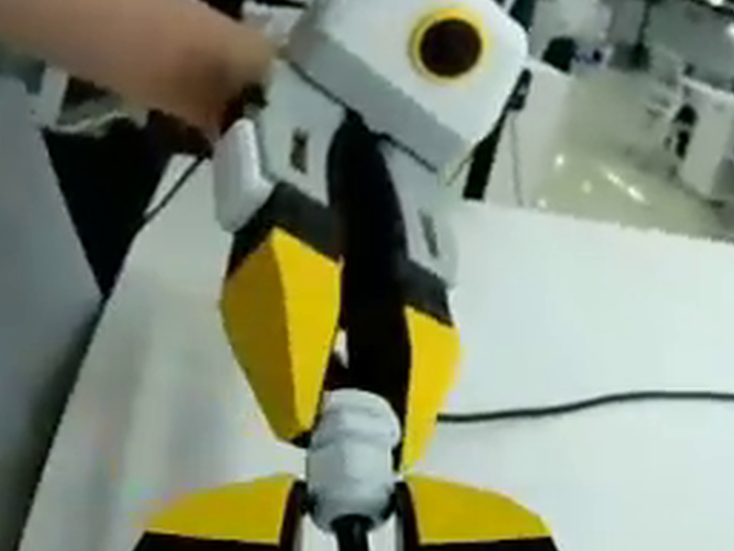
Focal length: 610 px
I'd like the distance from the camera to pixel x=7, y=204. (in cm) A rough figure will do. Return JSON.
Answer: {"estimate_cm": 30}
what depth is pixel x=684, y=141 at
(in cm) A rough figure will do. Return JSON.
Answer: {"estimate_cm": 394}
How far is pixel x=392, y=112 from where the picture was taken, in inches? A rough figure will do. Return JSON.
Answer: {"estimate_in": 9}
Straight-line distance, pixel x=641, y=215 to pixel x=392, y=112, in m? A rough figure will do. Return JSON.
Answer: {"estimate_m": 3.33}
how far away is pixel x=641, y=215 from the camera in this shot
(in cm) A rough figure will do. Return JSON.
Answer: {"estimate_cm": 316}
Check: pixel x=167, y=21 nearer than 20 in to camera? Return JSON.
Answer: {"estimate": true}
